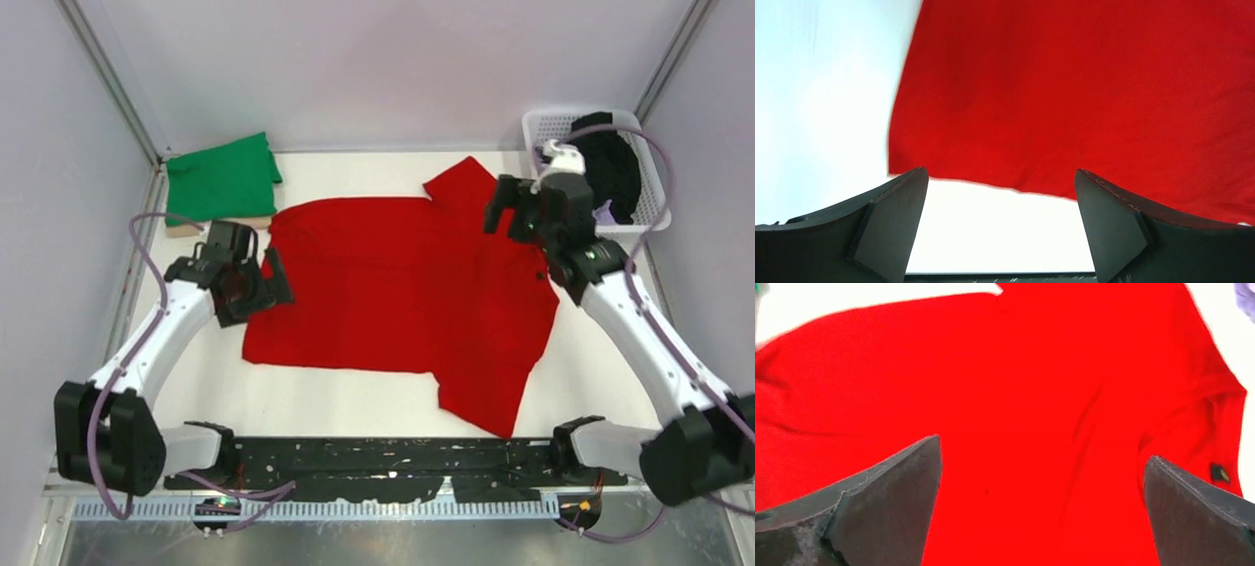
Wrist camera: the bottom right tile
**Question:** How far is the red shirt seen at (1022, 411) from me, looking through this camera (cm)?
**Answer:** 40.0

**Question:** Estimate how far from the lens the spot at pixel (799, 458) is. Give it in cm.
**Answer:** 48.6

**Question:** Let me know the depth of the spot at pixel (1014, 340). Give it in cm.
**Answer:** 42.0

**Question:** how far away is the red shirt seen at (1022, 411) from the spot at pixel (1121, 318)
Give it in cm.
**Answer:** 14.5

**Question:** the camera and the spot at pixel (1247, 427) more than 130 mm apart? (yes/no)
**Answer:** yes

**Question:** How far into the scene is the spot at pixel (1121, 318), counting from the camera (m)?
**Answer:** 0.383

